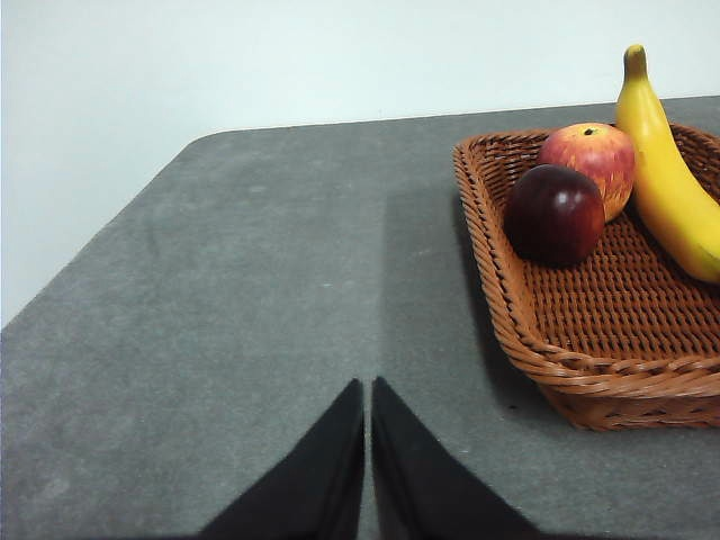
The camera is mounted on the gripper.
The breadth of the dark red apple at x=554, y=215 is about 63 millimetres.
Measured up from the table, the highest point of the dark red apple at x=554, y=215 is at 72 millimetres.
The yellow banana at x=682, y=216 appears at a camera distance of 325 millimetres.
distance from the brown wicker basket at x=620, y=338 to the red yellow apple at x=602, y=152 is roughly 137 millimetres
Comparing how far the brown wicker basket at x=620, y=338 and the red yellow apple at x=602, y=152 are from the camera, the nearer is the brown wicker basket.
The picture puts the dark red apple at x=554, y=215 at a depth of 323 millimetres.
